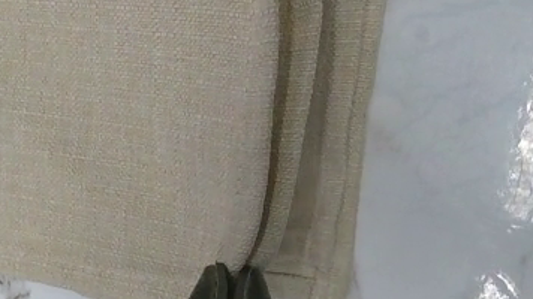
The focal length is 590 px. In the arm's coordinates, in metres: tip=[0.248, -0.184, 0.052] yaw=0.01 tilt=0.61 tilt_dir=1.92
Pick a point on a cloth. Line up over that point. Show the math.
Cloth: at (75, 66)
Spot straight below the gripper: (248, 262)
Error right in the image ≈ -0.054 m
Error up in the image ≈ 0.052 m
Image right, in the arm's axes = (cos(yaw), sin(yaw)) = (cos(0.01), sin(0.01)) = (1.000, 0.010)
Image up, in the arm's axes = (-sin(yaw), cos(yaw)) = (-0.010, 1.000)
Move = error right × image right + error up × image up = -0.054 × (1.000, 0.010) + 0.052 × (-0.010, 1.000) = (-0.055, 0.051) m
New position = tip + move = (0.248, -0.184) + (-0.055, 0.051) = (0.193, -0.133) m
Distance to move = √((-0.055)² + 0.051²) = 0.075 m
Already lined up (within 0.02 m)? 0.075 ≥ 0.02, so no
